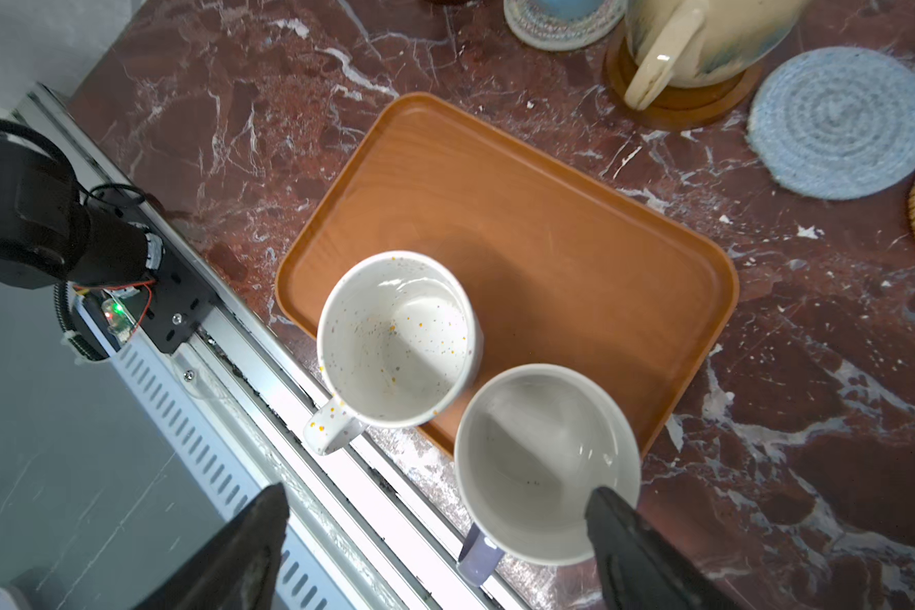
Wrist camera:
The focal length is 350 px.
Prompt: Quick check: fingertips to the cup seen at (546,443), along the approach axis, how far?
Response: 11.5 centimetres

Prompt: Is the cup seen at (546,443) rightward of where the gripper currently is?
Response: yep

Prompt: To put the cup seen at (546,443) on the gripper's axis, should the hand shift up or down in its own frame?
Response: down

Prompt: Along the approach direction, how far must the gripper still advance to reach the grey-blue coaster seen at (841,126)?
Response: 20.4 centimetres

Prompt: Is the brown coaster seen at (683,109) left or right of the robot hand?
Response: right

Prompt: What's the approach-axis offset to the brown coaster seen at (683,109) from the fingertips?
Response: 23.4 centimetres

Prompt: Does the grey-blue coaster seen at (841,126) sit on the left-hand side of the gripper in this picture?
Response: nope

